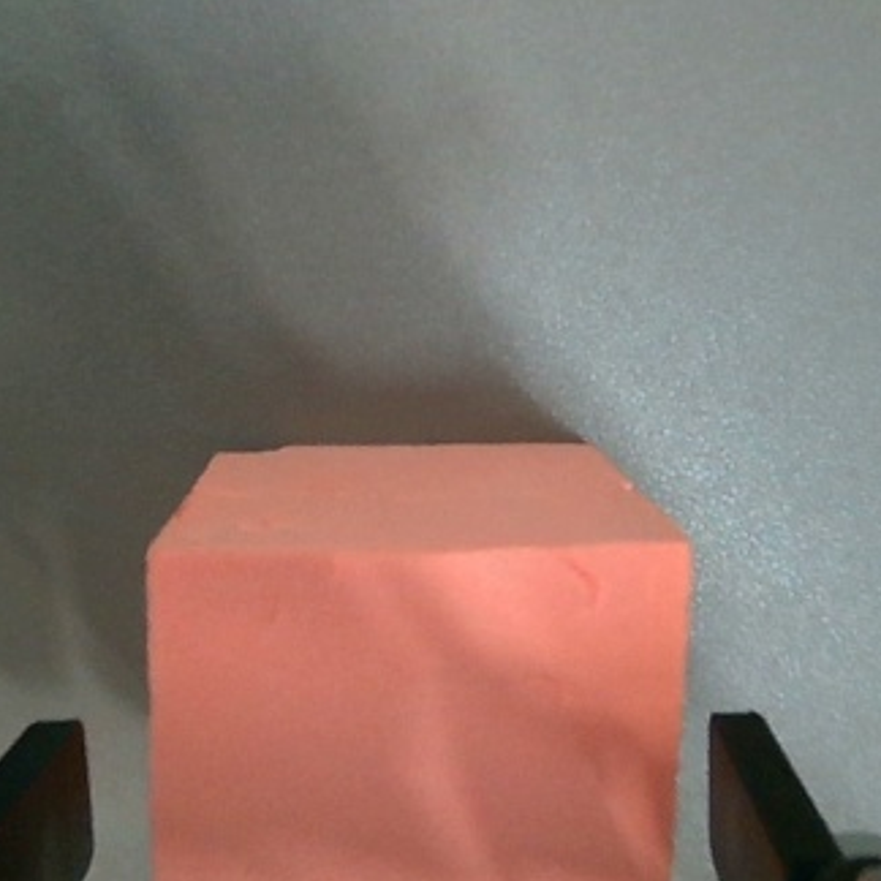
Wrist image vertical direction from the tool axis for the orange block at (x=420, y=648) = up
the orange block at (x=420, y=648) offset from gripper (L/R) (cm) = right by 0.5
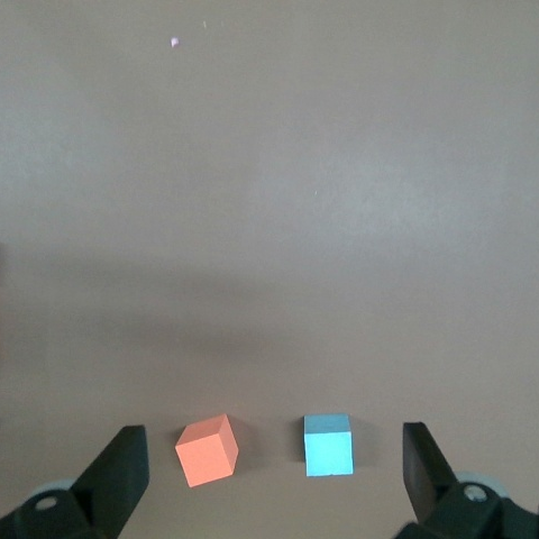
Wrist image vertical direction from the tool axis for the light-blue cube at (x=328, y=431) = down
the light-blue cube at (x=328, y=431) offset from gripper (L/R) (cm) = right by 4.5
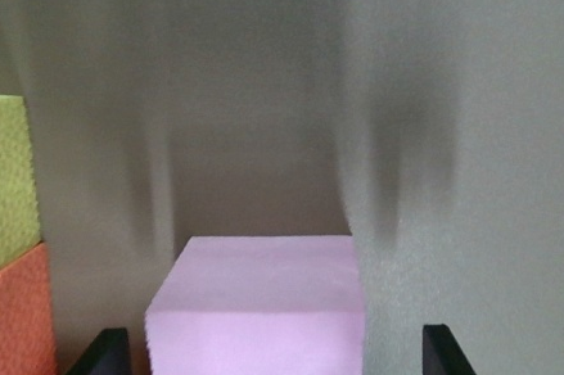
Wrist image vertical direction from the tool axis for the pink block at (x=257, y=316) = up
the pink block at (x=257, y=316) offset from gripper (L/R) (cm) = left by 0.3
